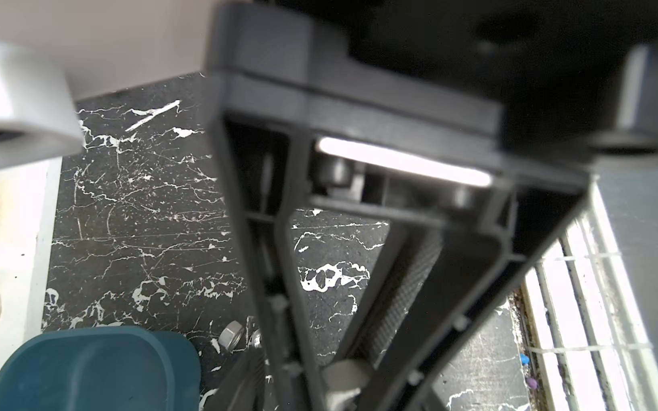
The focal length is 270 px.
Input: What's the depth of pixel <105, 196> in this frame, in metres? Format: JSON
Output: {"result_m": 0.332}
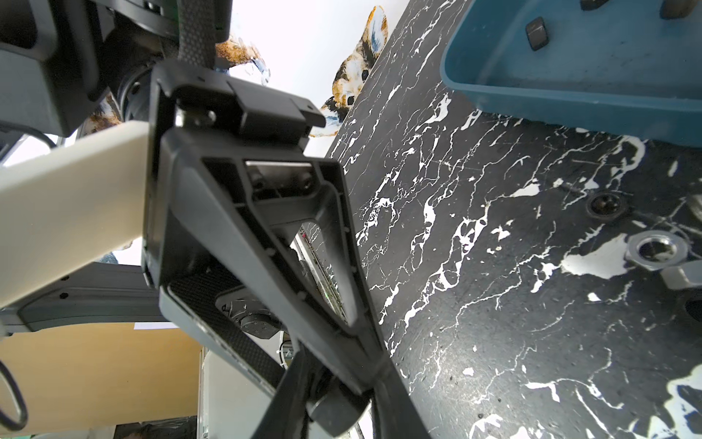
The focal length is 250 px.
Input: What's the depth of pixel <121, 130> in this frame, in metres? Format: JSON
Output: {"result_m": 0.091}
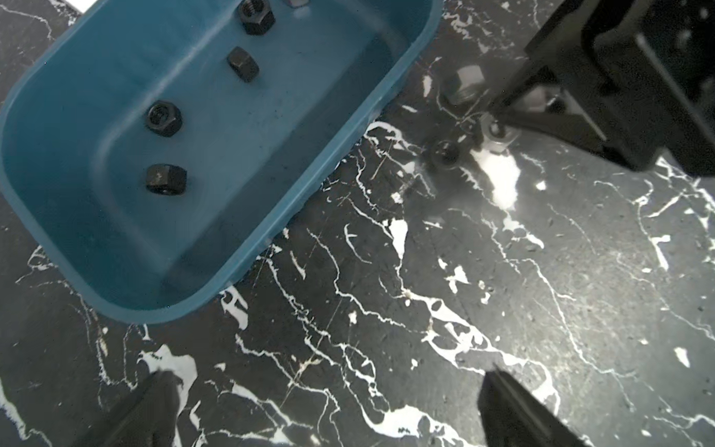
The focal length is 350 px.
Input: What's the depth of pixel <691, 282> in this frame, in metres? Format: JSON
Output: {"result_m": 0.218}
